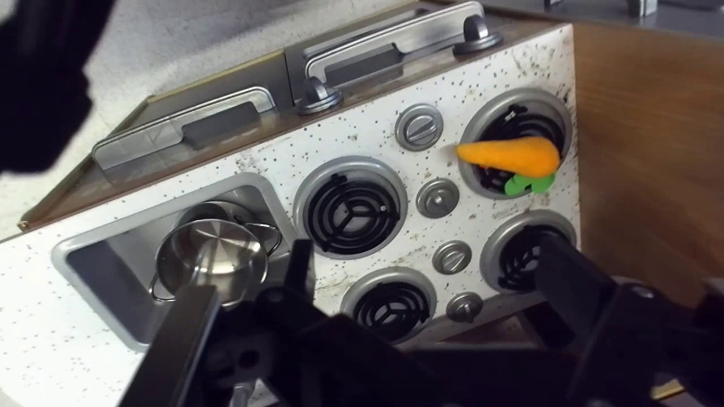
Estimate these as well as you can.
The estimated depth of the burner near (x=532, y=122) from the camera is 45.7 centimeters.
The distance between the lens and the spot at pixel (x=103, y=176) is 51.6 centimeters.
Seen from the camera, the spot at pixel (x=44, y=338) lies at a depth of 51.4 centimeters.
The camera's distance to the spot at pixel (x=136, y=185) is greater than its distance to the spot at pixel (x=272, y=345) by 34.1 centimeters.
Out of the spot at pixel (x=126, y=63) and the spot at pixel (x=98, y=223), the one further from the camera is the spot at pixel (x=126, y=63).
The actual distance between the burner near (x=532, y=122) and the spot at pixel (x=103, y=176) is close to 51.4 centimeters.
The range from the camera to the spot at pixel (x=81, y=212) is 44.4 centimeters.
